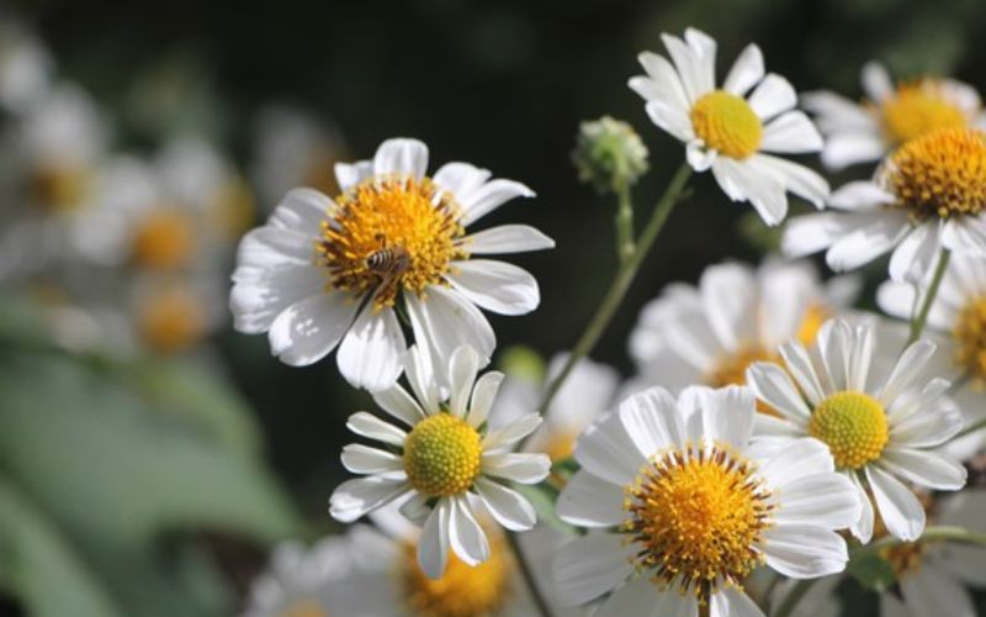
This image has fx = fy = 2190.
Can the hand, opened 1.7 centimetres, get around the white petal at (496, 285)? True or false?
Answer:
True
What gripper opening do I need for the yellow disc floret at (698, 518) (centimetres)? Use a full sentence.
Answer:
Width-wise, the yellow disc floret at (698, 518) comes in at 1.9 centimetres.
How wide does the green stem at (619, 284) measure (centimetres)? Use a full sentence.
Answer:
To fit around the green stem at (619, 284), the fingers should spread 0.2 centimetres.
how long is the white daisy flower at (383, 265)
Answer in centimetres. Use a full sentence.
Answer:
Along its longest axis, the white daisy flower at (383, 265) measures 4.3 centimetres.
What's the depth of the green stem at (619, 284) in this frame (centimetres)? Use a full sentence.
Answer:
In camera coordinates, the green stem at (619, 284) has a depth of 29.9 centimetres.
